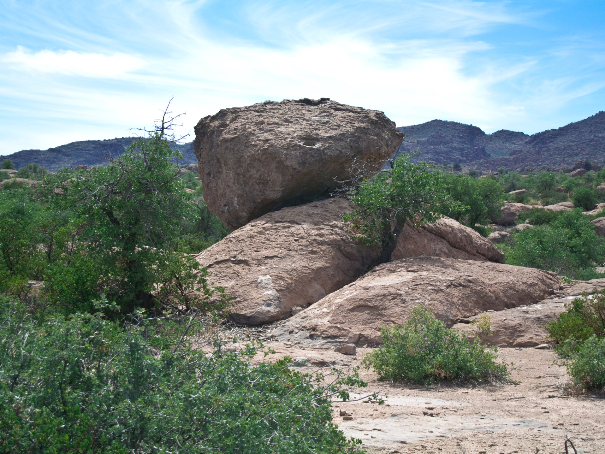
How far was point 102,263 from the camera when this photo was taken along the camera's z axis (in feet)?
22.8

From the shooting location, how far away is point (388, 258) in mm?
8983

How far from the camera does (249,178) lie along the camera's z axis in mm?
9751

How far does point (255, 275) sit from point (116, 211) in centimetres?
229

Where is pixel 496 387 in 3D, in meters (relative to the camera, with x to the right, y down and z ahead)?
(1.86, 1.54, 4.72)

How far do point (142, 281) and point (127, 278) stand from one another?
0.73ft

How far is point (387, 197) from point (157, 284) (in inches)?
167

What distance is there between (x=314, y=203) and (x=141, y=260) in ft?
12.3

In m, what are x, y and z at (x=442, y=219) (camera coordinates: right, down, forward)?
(2.99, -0.15, 10.51)

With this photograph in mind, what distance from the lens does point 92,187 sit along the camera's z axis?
6976mm

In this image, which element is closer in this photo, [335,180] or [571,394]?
[571,394]

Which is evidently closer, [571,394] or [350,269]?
[571,394]

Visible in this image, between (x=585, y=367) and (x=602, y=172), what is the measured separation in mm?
40520

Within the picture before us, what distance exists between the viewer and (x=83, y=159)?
67.6m

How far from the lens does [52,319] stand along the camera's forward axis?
10.1 feet

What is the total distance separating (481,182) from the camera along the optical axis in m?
25.9

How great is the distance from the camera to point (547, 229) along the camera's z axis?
18.1 m

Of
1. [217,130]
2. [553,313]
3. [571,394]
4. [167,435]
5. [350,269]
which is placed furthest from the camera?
[217,130]

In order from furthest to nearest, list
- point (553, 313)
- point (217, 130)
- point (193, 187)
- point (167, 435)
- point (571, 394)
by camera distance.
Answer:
point (193, 187) → point (217, 130) → point (553, 313) → point (571, 394) → point (167, 435)

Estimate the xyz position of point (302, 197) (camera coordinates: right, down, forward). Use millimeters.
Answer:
(-8, -614, 10180)

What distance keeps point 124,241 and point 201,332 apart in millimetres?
2650

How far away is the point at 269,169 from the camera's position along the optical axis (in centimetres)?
945

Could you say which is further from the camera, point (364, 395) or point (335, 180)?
point (335, 180)
